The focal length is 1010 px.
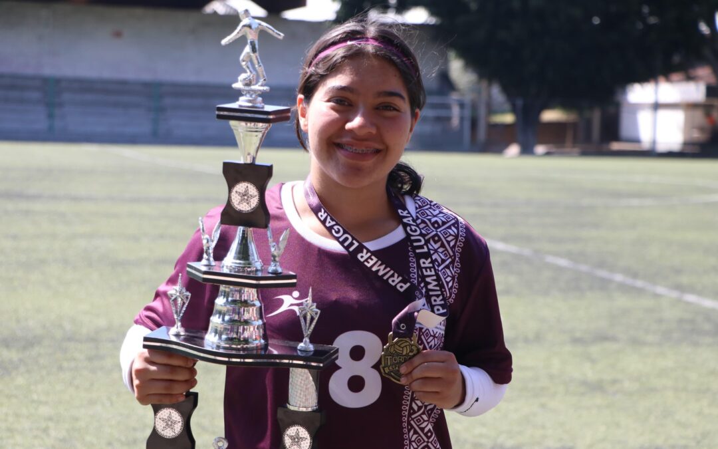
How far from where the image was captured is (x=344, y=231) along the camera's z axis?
2.13 meters

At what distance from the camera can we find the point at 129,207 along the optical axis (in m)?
10.9

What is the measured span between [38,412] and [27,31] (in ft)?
97.9

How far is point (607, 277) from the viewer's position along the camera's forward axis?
296 inches

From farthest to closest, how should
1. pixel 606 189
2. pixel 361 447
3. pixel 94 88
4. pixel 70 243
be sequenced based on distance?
pixel 94 88 > pixel 606 189 > pixel 70 243 > pixel 361 447

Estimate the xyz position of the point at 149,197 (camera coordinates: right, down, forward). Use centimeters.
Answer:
(-249, -32, 1195)

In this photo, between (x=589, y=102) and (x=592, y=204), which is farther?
(x=589, y=102)

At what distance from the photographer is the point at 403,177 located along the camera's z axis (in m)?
2.41

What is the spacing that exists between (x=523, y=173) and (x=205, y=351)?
17.4 metres

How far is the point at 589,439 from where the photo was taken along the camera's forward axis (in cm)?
398

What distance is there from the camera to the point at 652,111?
3819cm

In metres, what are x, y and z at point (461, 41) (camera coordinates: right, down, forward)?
(3.26, -5.80, 32.00)

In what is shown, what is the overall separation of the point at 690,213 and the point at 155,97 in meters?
22.1

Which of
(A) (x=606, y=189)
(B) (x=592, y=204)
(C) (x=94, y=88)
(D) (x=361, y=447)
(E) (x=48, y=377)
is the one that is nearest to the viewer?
(D) (x=361, y=447)

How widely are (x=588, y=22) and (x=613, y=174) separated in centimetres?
1431

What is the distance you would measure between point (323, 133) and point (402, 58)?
0.80 ft

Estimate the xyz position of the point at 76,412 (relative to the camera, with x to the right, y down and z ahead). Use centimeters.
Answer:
(-112, 75, 401)

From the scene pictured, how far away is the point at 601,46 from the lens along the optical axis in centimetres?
3219

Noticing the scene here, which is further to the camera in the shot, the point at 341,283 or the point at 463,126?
the point at 463,126

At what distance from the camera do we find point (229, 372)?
2.20 m

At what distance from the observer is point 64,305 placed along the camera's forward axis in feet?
19.2

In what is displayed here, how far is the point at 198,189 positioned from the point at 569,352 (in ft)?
27.9

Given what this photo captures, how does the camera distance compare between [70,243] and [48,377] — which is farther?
[70,243]
